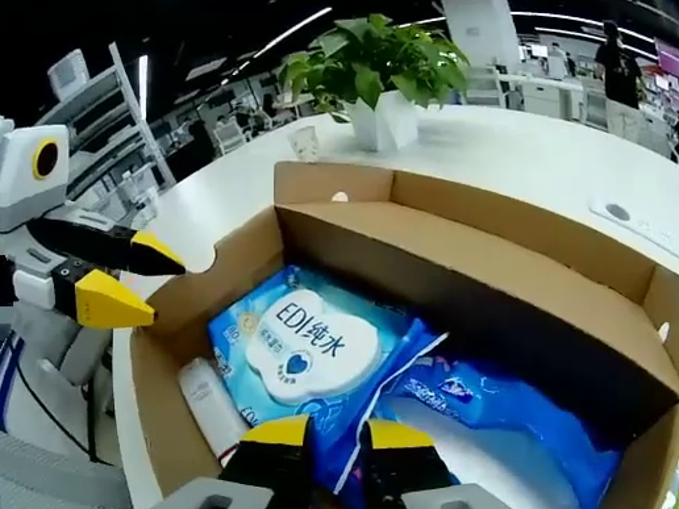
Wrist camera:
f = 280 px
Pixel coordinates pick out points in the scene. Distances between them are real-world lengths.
line length the point at [196, 215] to the point at [427, 158]: 21.2 inches
viewer distance to the point at [101, 338]: 40.1 inches
camera range to the point at [538, 201]: 11.1 inches
depth at the point at [162, 339]: 7.3 inches
measured depth of the point at [196, 215]: 24.6 inches
measured distance the point at [417, 59] to the point at [162, 339]: 21.7 inches
